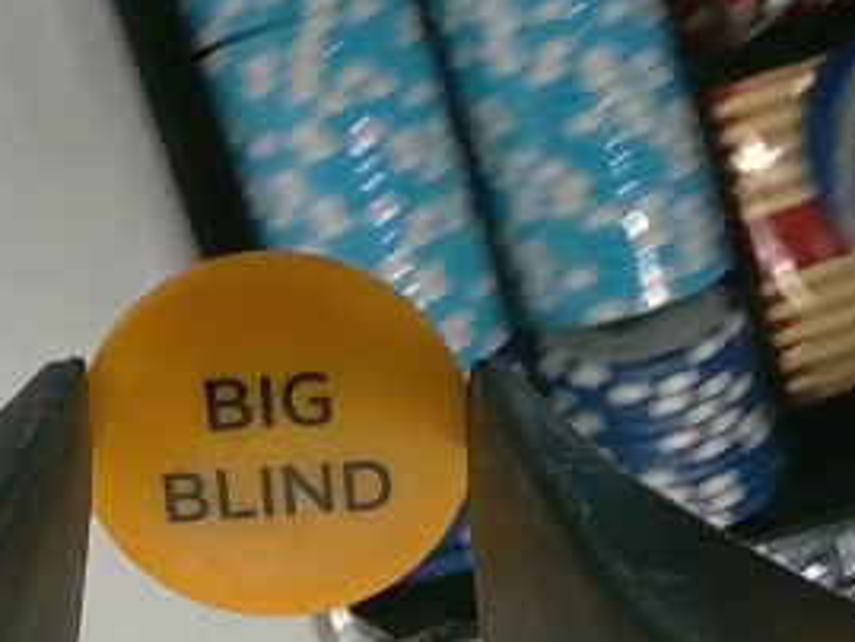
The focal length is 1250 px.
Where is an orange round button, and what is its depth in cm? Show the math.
Position in the image: (274, 402)
Edges: (278, 252), (278, 614)
Apparent size = 614 - 252 = 362 px
Physical size ≈ 4.5 cm
Distance from the camera = focal length · physical size / apparent size = 1250 · 4.5 / 362 = 15.5 cm
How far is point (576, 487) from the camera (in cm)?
10.3
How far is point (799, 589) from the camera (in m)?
0.083
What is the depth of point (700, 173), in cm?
22.4
